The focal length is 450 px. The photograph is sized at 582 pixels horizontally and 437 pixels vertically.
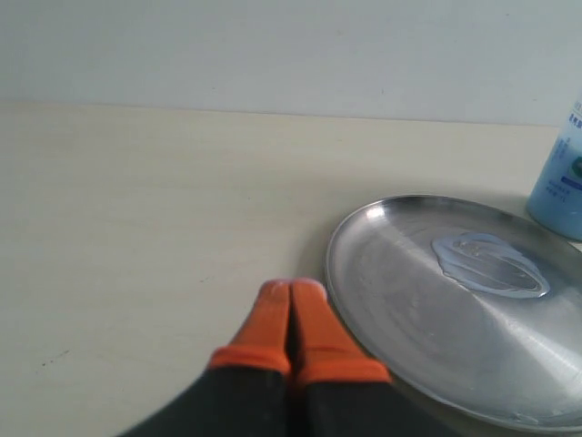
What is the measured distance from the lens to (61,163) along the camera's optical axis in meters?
0.50

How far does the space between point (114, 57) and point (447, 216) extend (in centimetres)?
47.0

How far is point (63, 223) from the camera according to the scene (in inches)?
16.41

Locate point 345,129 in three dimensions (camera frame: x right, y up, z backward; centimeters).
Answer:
(8.2, 10.0, -65.5)

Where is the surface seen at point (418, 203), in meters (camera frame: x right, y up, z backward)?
(0.139, -0.006, -0.482)

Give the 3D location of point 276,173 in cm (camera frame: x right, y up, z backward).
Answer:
(-1.5, 2.9, -53.0)

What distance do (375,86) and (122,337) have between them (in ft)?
1.64

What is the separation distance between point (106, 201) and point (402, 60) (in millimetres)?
445

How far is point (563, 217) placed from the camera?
46.8cm

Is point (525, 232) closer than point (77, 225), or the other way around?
point (77, 225)

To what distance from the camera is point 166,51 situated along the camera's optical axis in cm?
60.5

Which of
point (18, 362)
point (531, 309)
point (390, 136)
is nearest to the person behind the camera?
point (18, 362)

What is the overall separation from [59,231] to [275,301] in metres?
0.37

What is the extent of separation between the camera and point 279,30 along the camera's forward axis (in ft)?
1.98

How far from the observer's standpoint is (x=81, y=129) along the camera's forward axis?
57.4cm

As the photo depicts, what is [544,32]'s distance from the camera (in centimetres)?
64.4

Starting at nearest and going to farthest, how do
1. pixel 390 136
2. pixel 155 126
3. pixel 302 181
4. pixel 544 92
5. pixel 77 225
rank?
pixel 77 225 < pixel 302 181 < pixel 155 126 < pixel 390 136 < pixel 544 92

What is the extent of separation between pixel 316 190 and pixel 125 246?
0.697 ft

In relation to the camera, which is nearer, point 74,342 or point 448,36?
point 74,342

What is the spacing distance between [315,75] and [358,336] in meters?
0.42

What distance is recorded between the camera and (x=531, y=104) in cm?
71.1

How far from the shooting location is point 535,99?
706 millimetres
